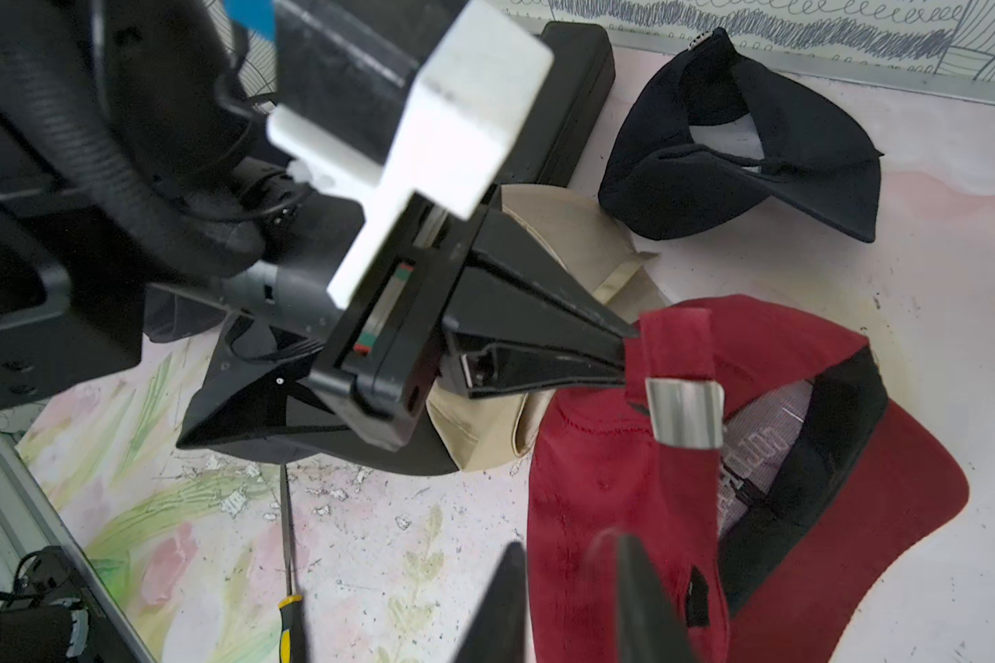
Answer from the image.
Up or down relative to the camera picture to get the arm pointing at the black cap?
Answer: up
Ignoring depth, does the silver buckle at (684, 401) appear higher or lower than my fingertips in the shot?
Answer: higher
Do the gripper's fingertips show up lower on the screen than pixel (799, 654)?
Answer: no
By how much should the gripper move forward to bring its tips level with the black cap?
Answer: 25.6 centimetres
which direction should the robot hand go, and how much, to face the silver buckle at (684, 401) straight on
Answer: right by 3.0 centimetres; up by 1.4 centimetres
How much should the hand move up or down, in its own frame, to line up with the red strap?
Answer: up by 2.4 centimetres
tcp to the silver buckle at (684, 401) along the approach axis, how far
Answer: 3.3 centimetres
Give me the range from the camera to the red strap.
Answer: 12.0 centimetres
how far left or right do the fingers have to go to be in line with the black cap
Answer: right by 7.3 centimetres
